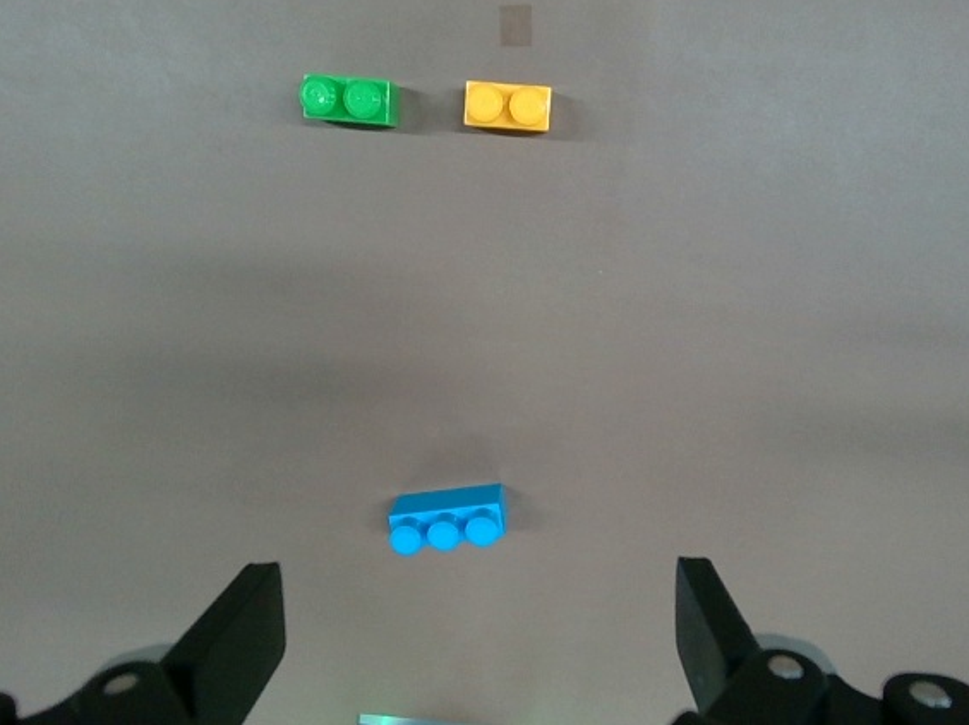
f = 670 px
how long the block at x=453, y=518 in real life
Use inches. Round it. Spell it out. Four inches.
Compared to 3 inches, is the block at x=453, y=518 wider? Yes or no? No.
Can the hand, opened 0.7 inches, get around the green brick at x=331, y=98? Yes or no? No.
Measure the green brick at x=331, y=98 for me, longest side. Use inches. Round it. Spell it out. Three inches.
which one is more distant the green brick at x=331, y=98 or the block at x=453, y=518 The block.
